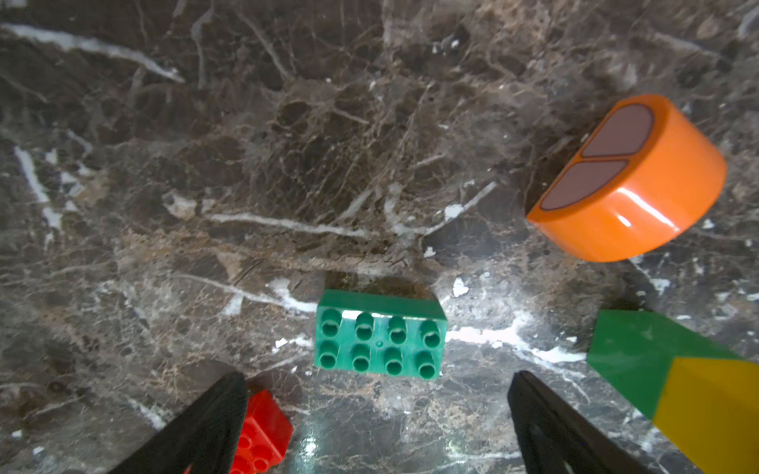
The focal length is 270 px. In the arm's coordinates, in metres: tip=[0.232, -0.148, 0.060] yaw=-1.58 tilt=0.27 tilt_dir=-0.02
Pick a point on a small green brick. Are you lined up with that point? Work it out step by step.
Small green brick: at (378, 334)
Going straight down, the gripper lands at: (376, 334)
Gap right in the picture ≈ 0.001 m
Gap up in the picture ≈ -0.001 m
Picture right, in the arm's axes = (cos(yaw), sin(yaw)) = (cos(-1.58), sin(-1.58)) = (-0.009, -1.000)
Picture up, in the arm's axes = (-sin(yaw), cos(yaw)) = (1.000, -0.009)
Move = gap right × picture right + gap up × picture up = 0.001 × (-0.009, -1.000) + (-0.001) × (1.000, -0.009) = (-0.001, -0.001) m
Target = tip + move = (0.232, -0.148) + (-0.001, -0.001) = (0.231, -0.149) m
Distance to move = √((-0.001)² + (-0.001)²) = 0.001 m
Lined up (within 0.02 m)? 0.001 < 0.02, so yes
